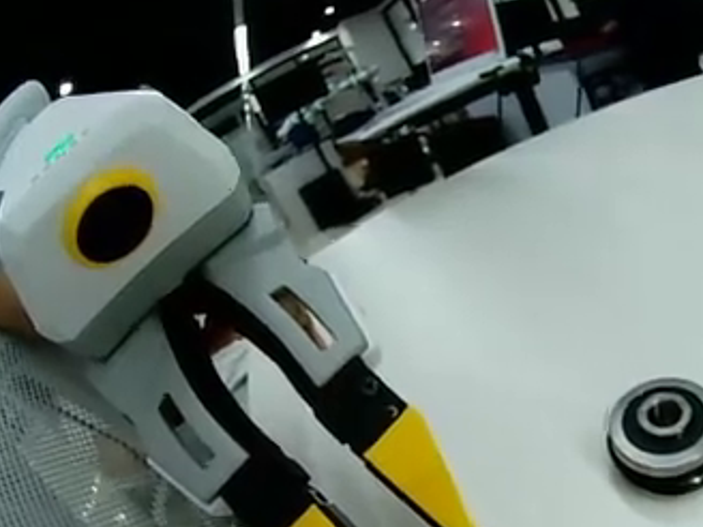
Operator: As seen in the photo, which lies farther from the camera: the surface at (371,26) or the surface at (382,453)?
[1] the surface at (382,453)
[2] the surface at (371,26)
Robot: 2
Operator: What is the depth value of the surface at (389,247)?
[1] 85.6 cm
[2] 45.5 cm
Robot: 2
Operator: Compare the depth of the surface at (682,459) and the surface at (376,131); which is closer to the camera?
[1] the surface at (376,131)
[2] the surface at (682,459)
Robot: 2
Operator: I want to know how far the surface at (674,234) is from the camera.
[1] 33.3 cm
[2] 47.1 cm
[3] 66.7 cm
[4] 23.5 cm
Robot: 4
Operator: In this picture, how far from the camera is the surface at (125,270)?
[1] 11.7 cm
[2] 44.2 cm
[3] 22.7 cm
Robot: 1
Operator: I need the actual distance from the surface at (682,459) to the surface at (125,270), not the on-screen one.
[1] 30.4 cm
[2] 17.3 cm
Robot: 2
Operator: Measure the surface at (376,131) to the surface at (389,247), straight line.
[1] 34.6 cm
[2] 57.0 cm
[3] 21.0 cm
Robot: 3
